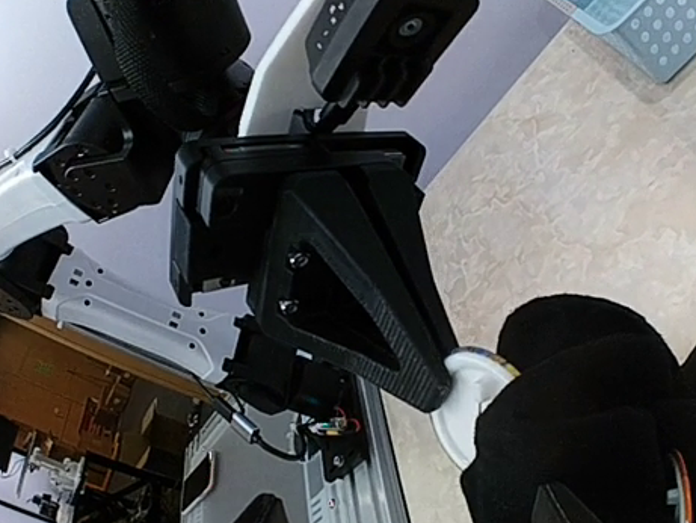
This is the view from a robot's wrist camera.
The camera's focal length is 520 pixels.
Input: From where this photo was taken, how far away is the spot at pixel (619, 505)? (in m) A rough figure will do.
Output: about 0.11 meters
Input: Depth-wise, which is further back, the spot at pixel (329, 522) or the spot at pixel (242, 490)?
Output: the spot at pixel (242, 490)
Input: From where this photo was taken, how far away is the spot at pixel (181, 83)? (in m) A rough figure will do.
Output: about 0.20 meters
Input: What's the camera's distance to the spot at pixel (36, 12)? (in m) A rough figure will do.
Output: about 0.48 meters
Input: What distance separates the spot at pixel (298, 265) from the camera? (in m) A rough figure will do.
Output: about 0.17 meters
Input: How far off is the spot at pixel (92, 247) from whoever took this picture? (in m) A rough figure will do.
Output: about 0.67 meters
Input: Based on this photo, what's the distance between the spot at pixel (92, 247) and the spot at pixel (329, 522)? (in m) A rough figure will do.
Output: about 0.48 meters
